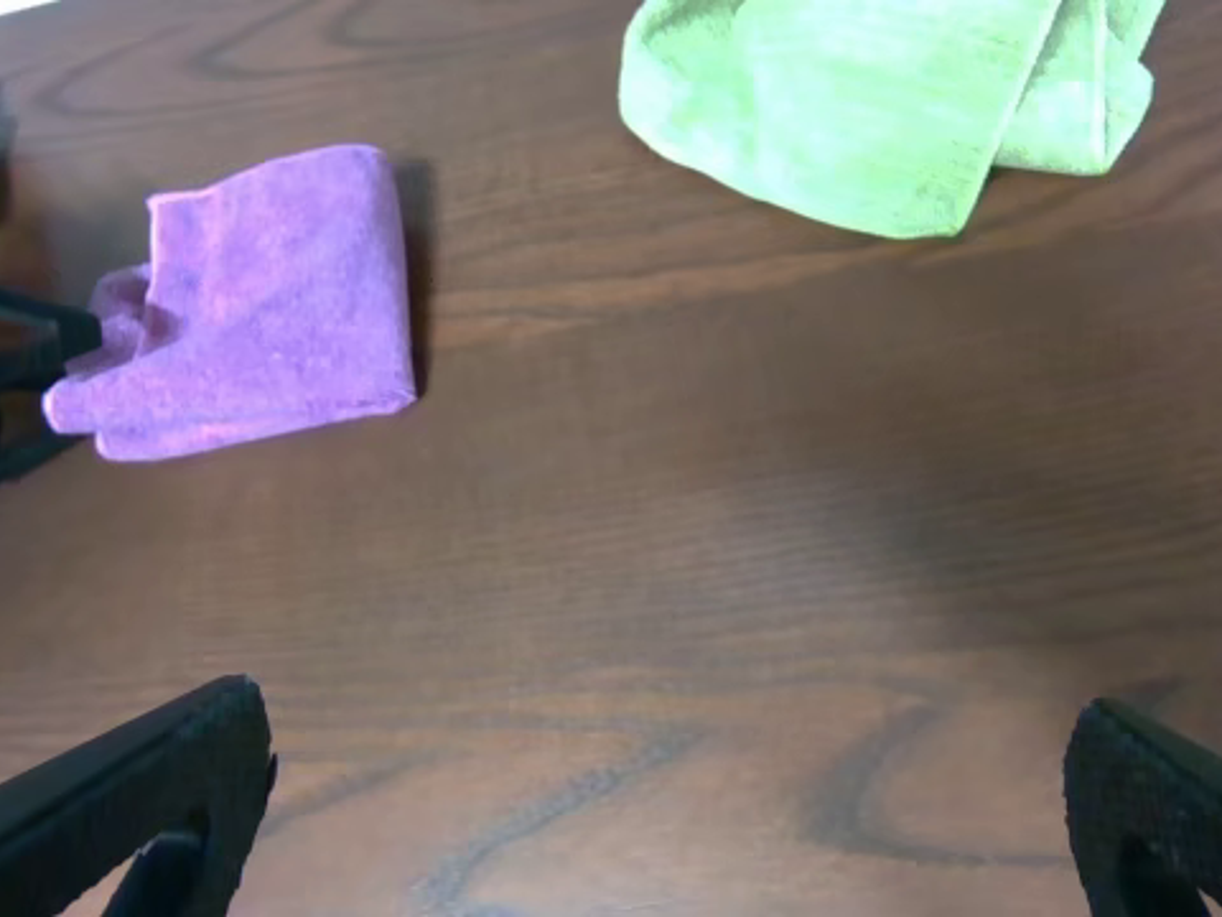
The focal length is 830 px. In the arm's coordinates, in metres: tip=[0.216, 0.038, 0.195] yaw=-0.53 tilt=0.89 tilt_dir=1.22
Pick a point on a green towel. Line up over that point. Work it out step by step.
Green towel: pixel (851, 105)
Spot straight below the gripper: (799, 815)
Error right in the image: about 0.043 m
Error up in the image: about 0.283 m
Image right, in the arm's axes = (cos(yaw), sin(yaw)) = (cos(-0.53), sin(-0.53)) = (0.863, -0.506)
Image up, in the arm's axes = (-sin(yaw), cos(yaw)) = (0.506, 0.863)
Move = error right * image right + error up * image up = 0.043 * (0.863, -0.506) + 0.283 * (0.506, 0.863) = (0.180, 0.222) m
New position = tip + move = (0.216, 0.038) + (0.180, 0.222) = (0.396, 0.260) m
Distance to move = sqrt(0.180^2 + 0.222^2) = 0.286 m
Lined up already (within 0.02 m)? 0.286 >= 0.02, so no
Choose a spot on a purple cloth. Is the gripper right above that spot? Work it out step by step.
Purple cloth: pixel (255, 347)
Spot straight below the gripper: (799, 815)
Error right in the image: about -0.222 m
Error up in the image: about 0.187 m
Image right, in the arm's axes = (cos(yaw), sin(yaw)) = (cos(-0.53), sin(-0.53)) = (0.863, -0.506)
Image up, in the arm's axes = (-sin(yaw), cos(yaw)) = (0.506, 0.863)
Move = error right * image right + error up * image up = -0.222 * (0.863, -0.506) + 0.187 * (0.506, 0.863) = (-0.097, 0.274) m
New position = tip + move = (0.216, 0.038) + (-0.097, 0.274) = (0.119, 0.312) m
Distance to move = sqrt((-0.097)^2 + 0.274^2) = 0.291 m
Lined up (within 0.02 m)? 0.291 >= 0.02, so no
